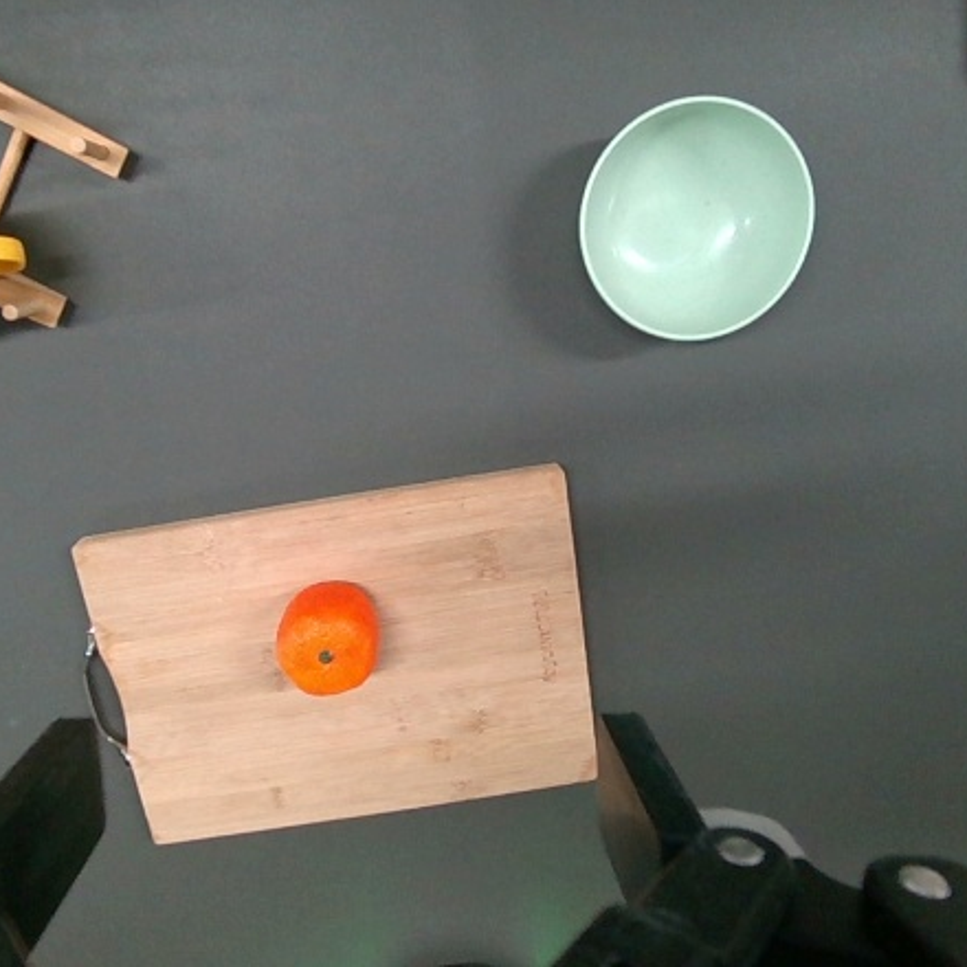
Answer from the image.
Operator: How far must I translate sideways so my jaws align with the orange @ (328, 627)?
(1) right 0.038 m (2) left 0.038 m
Robot: 2
Operator: Is the orange @ (328, 627) still farther away than 0.1 m along the line the tool tip is pointing?
(1) Yes (2) No
Robot: 1
